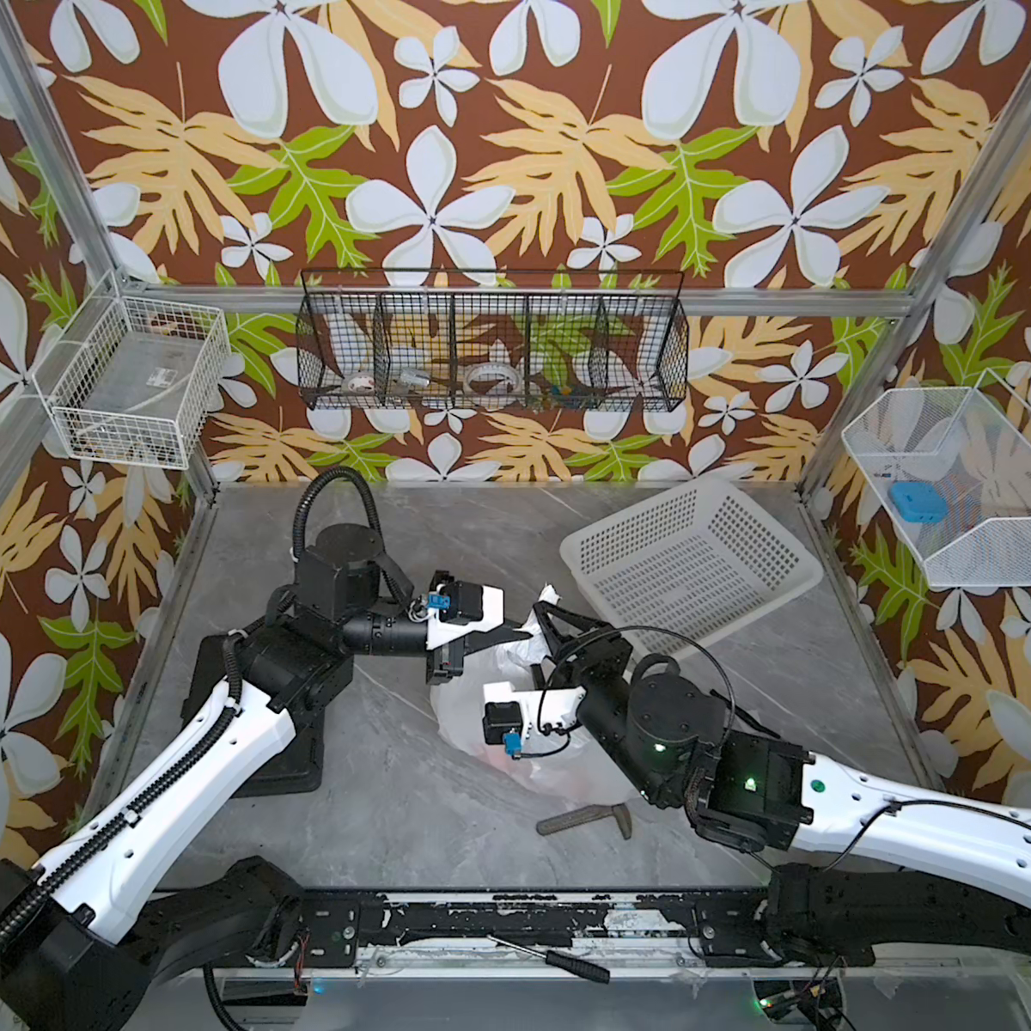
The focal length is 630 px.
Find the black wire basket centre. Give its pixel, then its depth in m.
(412, 338), 1.009 m
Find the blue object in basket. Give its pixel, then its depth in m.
(918, 502), 0.841 m
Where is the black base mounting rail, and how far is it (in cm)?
(730, 916), 76.6 cm
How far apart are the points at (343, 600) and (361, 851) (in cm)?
45.4
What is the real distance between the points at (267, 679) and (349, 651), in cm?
7.2
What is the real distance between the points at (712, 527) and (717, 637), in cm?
29.3
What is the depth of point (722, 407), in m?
1.13
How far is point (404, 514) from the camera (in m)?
1.19
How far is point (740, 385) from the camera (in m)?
1.08
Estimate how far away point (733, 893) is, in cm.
79.3
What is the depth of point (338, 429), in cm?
116.7
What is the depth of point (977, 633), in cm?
84.3
